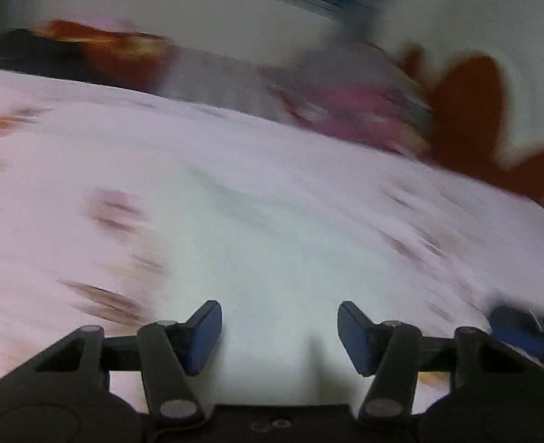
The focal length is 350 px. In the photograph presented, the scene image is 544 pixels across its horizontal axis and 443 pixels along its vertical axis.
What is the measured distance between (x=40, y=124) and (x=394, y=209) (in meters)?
0.478

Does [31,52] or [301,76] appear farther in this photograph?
[301,76]

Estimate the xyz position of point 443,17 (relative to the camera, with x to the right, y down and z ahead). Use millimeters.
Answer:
(926, -1118, 1505)

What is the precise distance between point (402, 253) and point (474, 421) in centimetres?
36.8

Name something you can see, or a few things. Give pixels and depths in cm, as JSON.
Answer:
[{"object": "bed", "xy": [33, 199], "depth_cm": 26.3}, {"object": "white cloth", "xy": [271, 246], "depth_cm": 32.8}, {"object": "pale wall", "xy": [524, 2], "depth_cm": 98.6}]

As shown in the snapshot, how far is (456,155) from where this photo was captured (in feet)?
4.289

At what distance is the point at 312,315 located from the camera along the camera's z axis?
0.919 feet

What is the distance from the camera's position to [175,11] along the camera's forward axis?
1542 mm

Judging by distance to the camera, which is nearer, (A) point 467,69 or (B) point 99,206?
(B) point 99,206

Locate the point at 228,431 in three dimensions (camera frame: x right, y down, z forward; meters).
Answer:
(-0.008, 0.038, 0.056)

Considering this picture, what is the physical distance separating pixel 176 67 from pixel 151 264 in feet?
4.414

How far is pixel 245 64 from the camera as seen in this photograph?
1689 mm

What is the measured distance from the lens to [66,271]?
0.746ft

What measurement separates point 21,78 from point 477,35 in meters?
1.745

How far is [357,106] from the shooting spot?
1320mm

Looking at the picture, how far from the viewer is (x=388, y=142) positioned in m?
1.308

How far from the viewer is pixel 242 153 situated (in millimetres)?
439

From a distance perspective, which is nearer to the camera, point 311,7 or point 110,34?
point 110,34
